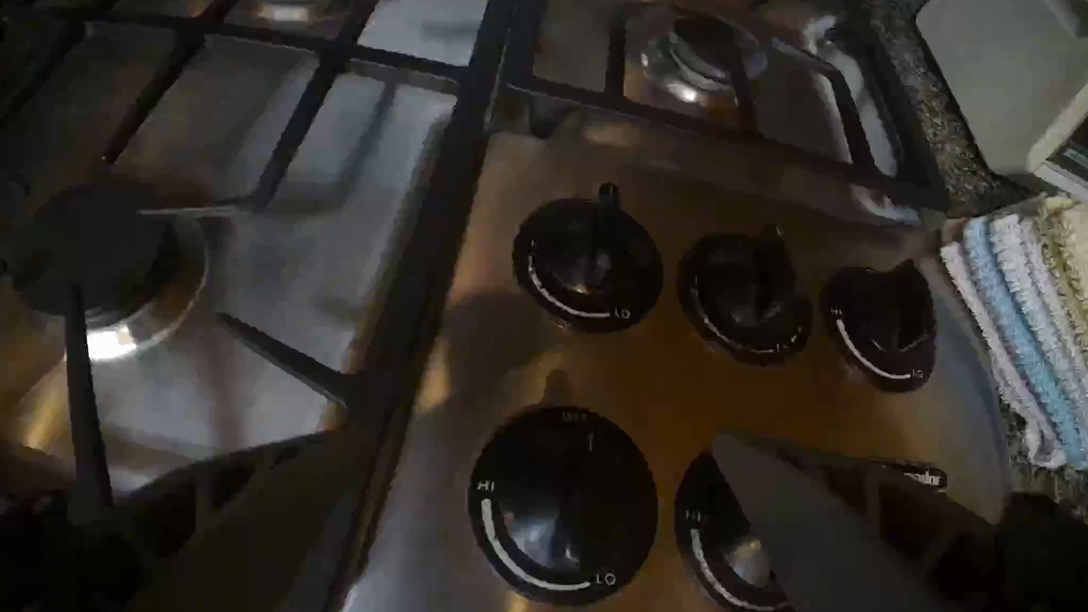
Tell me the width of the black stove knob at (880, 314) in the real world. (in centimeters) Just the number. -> 4.6
